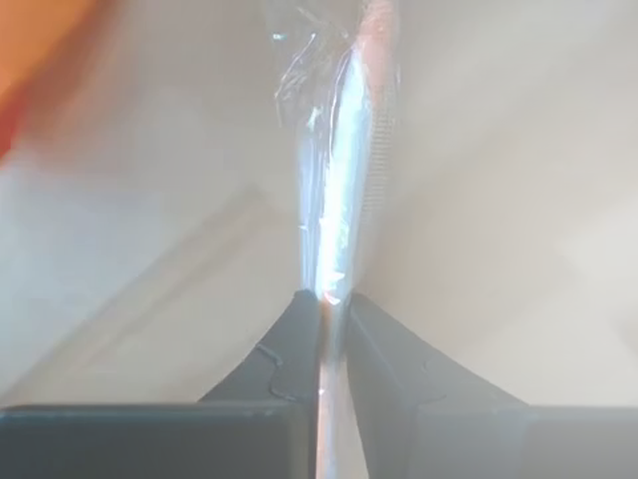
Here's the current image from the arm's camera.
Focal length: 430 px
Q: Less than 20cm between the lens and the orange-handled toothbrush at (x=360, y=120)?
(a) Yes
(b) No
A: a
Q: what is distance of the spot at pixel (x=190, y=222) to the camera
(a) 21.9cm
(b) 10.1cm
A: b
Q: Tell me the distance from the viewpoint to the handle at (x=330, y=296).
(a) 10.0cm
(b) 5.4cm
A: a
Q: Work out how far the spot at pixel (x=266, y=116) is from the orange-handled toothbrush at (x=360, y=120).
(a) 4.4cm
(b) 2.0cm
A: b
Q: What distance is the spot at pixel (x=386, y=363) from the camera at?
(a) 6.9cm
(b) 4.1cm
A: a
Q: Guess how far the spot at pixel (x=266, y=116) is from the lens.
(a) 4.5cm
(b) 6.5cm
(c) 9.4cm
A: c
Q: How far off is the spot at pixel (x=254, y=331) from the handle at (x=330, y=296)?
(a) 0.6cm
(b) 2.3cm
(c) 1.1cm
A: b
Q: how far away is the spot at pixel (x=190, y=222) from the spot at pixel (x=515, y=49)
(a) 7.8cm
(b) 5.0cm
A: a
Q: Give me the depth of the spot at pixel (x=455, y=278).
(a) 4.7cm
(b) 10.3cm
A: b
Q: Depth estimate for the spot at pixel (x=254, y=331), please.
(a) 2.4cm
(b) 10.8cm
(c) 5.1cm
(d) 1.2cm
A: b
